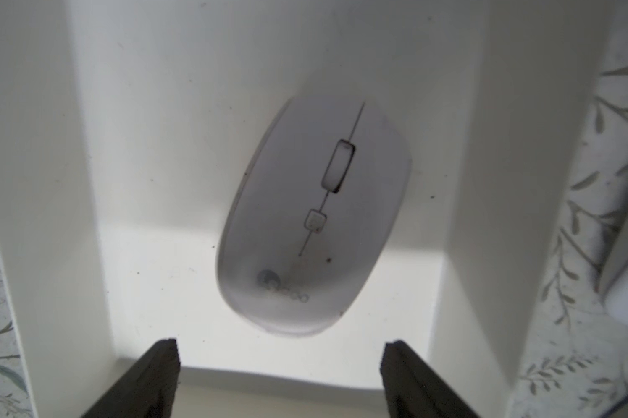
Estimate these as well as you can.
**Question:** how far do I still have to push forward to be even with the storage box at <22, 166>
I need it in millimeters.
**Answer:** ~37 millimeters

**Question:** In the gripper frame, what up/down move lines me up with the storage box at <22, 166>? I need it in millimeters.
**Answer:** up by 50 millimeters

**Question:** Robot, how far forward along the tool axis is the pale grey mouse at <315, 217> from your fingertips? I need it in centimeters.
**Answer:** ~2.4 centimeters

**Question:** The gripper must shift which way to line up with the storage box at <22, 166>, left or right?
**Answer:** left

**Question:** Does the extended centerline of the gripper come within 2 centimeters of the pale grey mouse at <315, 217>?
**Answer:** no

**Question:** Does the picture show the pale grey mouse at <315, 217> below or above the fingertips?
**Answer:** above

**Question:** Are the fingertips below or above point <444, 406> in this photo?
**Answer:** above

